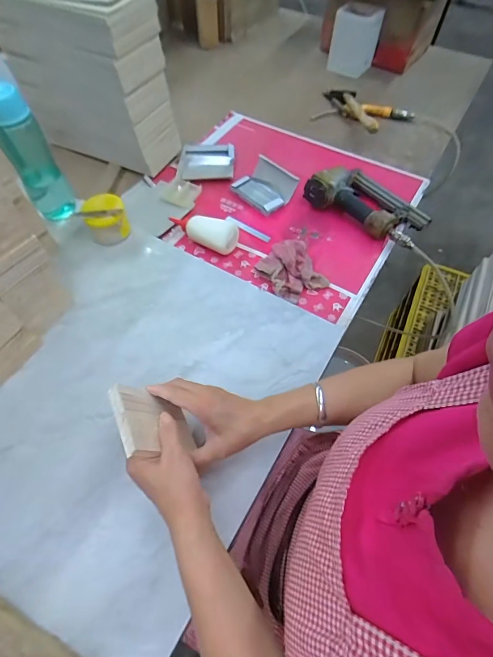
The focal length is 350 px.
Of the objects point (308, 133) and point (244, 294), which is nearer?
point (244, 294)

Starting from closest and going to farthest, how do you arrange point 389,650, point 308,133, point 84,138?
1. point 389,650
2. point 84,138
3. point 308,133

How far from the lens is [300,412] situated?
44.6 cm

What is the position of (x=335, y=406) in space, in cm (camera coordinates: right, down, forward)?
(11.2, 9.9, 44.8)

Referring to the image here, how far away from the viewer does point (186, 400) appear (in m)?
0.434

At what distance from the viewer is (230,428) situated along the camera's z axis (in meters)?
0.432

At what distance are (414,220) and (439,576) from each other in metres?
0.719

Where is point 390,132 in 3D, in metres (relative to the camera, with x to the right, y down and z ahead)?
(0.385, -0.522, 0.945)

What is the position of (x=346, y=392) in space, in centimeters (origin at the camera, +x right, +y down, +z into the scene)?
(12.6, 8.1, 45.0)

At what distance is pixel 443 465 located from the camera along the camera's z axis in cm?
22.7

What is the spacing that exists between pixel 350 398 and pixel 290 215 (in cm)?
48.3

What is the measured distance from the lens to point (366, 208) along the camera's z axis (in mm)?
755

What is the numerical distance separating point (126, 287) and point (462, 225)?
1.999 m

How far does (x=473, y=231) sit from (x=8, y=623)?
2404 millimetres

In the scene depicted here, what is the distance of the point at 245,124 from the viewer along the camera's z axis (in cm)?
97.6

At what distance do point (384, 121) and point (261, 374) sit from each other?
0.831 m

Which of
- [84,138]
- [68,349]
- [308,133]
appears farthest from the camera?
[308,133]

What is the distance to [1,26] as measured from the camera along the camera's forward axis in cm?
69.7

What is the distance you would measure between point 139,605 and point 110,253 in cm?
56.9

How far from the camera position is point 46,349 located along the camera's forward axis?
582 millimetres

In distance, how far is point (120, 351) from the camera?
1.921ft

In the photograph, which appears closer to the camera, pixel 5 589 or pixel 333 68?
pixel 5 589

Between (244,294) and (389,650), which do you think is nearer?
(389,650)
